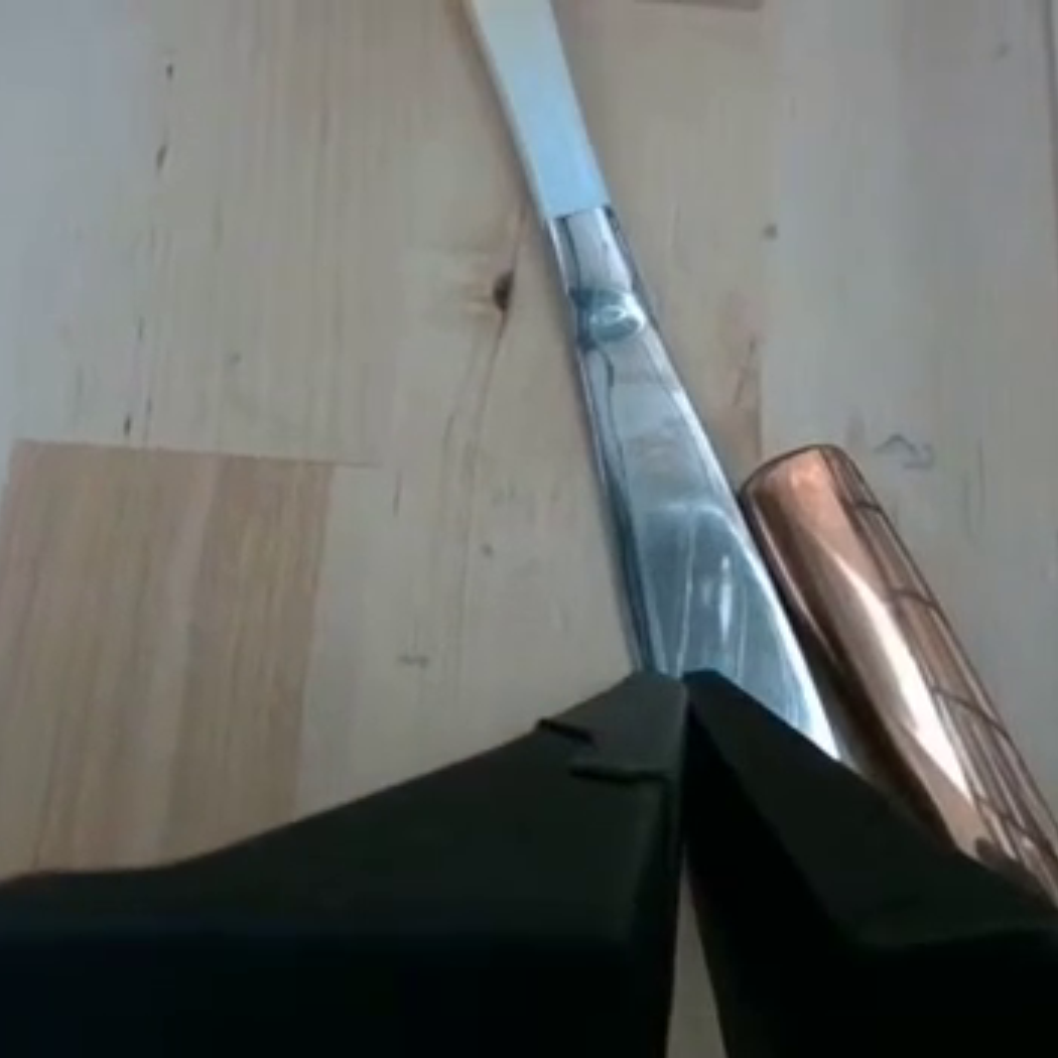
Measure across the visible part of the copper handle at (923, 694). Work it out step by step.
Real size ≈ 1.5 cm
Edge pixels: (847, 736), (971, 669)
Apparent size = sqrt((971 - 847)^2 + (736 - 669)^2) = 141 px
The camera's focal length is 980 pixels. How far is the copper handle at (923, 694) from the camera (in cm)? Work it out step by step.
Distance from the camera = focal length * real size / apparent size = 980 * 1.5 / 141 = 10.4 cm
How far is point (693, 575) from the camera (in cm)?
10.6
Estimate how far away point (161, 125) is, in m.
0.11
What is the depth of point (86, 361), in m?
0.11
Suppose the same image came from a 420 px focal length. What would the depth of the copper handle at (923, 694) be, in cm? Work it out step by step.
Distance from the camera = focal length * real size / apparent size = 420 * 1.5 / 141 = 4.5 cm
